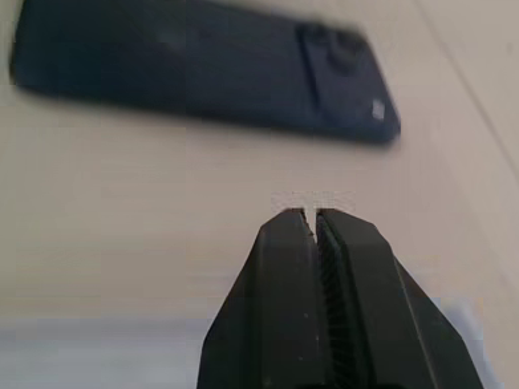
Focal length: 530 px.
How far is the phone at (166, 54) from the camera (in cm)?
22.8
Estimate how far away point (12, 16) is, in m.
0.21
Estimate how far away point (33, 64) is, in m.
0.19
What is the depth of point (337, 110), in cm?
23.1
